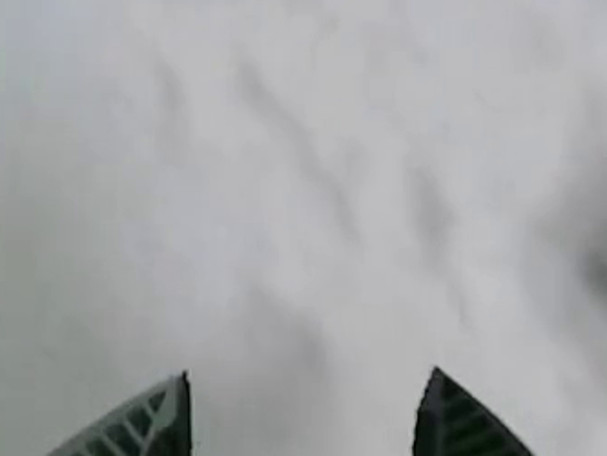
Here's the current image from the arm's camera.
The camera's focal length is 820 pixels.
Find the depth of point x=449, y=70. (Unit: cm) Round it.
I'd say 18 cm.
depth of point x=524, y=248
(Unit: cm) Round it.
About 17 cm from the camera.
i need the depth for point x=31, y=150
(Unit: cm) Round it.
Somewhere near 21 cm.
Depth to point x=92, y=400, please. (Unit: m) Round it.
It's about 0.19 m away.
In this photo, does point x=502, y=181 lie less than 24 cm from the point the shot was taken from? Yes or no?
Yes
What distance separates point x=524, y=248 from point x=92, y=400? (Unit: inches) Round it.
It's about 4 in.
